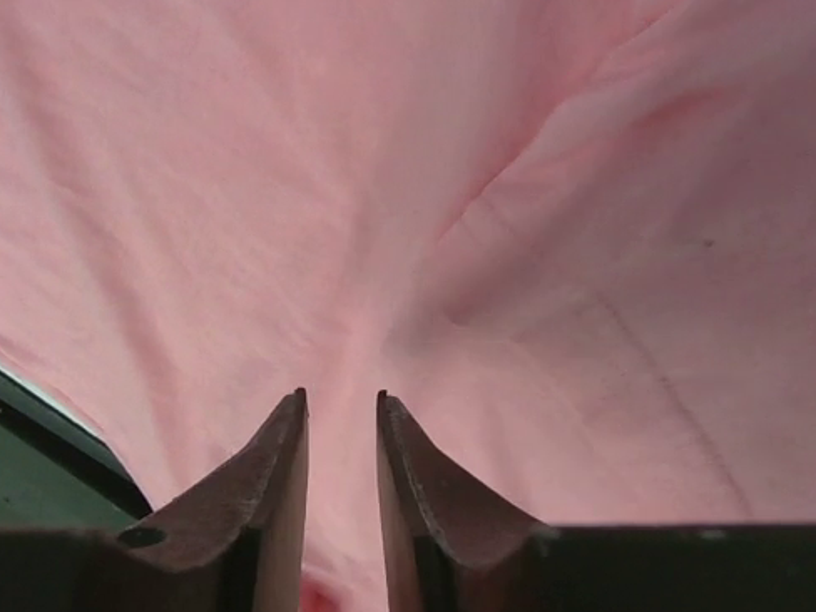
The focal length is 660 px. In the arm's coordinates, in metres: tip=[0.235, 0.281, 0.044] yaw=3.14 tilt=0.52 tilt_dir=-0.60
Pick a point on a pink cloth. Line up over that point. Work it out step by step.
Pink cloth: pixel (540, 174)
Where the gripper would land: (392, 336)
Offset right in the picture ≈ 0.031 m
Offset up in the picture ≈ 0.051 m
Picture right, in the arm's axes = (cos(yaw), sin(yaw)) = (cos(3.14), sin(3.14)) = (-1.000, 0.002)
Picture up, in the arm's axes = (-sin(yaw), cos(yaw)) = (-0.002, -1.000)
Move = offset right × picture right + offset up × picture up = 0.031 × (-1.000, 0.002) + 0.051 × (-0.002, -1.000) = (-0.031, -0.051) m
Goal = tip + move = (0.235, 0.281) + (-0.031, -0.051) = (0.204, 0.230) m
Length of the move = √((-0.031)² + (-0.051)²) = 0.060 m
Lined up before moving (within 0.02 m)? 0.060 ≥ 0.02, so no
